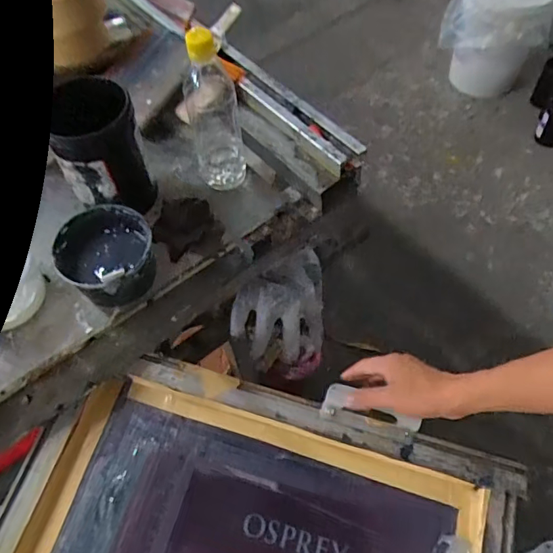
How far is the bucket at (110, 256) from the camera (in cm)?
61.7
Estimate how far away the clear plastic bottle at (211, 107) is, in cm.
62.9
